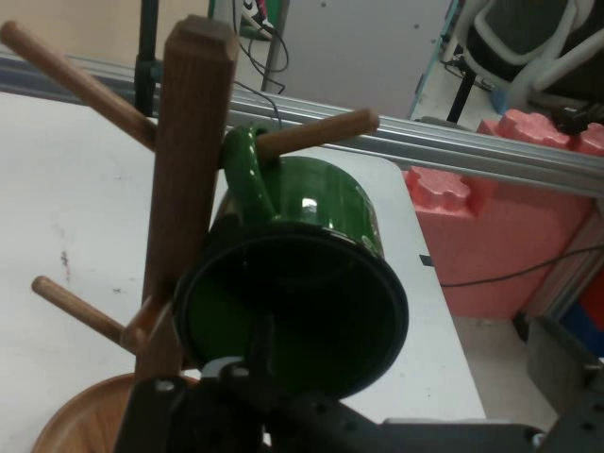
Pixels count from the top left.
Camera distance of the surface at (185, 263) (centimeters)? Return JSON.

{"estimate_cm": 23.3}

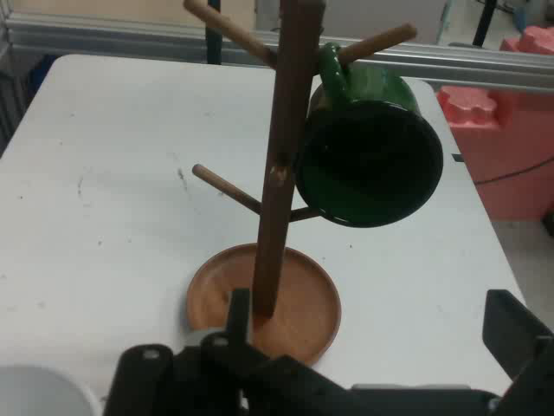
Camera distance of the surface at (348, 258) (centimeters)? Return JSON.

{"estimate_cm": 57.6}

